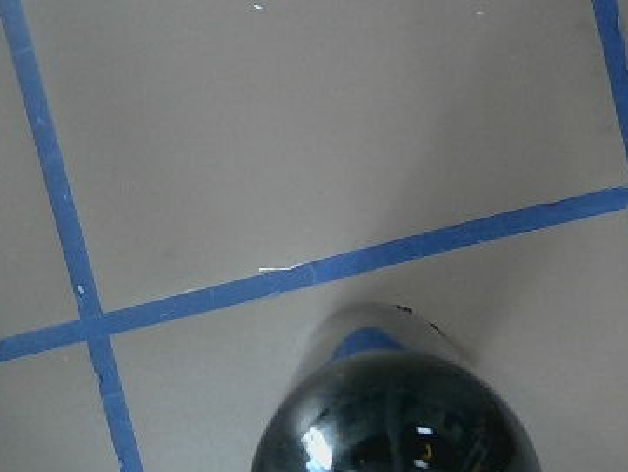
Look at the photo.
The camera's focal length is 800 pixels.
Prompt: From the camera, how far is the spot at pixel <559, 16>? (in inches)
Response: 13.0 inches

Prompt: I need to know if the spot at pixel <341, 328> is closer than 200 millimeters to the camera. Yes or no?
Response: no

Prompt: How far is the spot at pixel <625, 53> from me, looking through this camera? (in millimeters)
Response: 328 millimeters

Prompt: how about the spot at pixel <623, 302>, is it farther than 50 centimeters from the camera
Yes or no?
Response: no

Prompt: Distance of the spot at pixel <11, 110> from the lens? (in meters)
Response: 0.354 meters

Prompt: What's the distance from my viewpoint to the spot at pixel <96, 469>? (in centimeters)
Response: 35.7 centimeters

